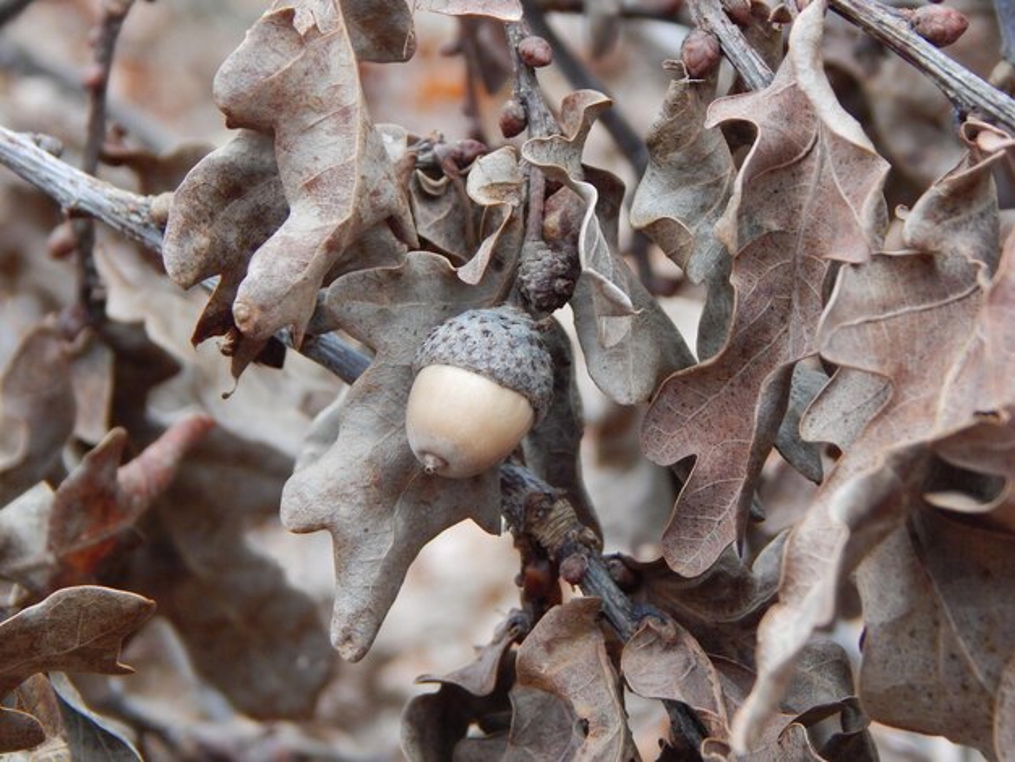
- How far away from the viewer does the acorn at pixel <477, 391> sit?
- 25.0 centimeters
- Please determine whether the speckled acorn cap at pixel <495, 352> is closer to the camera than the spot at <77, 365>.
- yes
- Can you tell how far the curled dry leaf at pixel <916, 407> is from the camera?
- 23.2 centimeters
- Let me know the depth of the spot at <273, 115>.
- 26.0 centimeters
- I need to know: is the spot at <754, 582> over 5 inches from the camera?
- yes
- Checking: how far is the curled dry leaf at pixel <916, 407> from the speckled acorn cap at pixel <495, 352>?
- 5.3 centimeters
